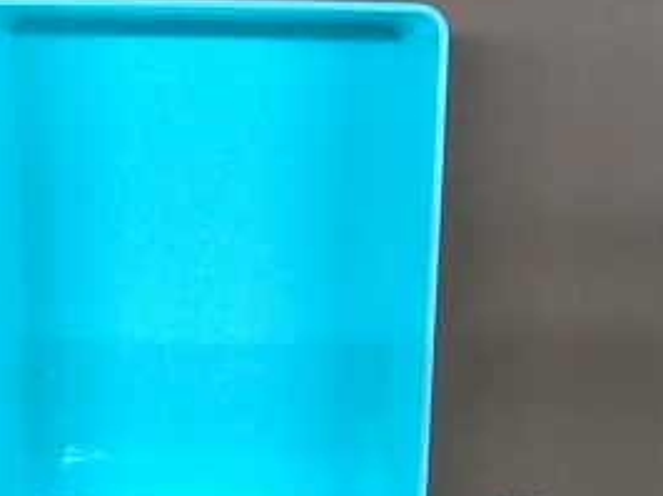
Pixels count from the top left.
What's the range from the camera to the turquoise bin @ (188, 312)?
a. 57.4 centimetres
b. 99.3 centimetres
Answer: a
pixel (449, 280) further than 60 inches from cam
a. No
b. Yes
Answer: a
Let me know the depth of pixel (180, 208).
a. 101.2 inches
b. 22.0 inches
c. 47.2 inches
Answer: b
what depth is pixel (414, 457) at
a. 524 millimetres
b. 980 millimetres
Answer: a
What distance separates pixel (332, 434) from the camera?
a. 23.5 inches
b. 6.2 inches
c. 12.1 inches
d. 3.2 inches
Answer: a
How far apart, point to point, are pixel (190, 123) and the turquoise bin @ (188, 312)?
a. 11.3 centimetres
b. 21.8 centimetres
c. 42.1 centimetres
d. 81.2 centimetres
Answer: a
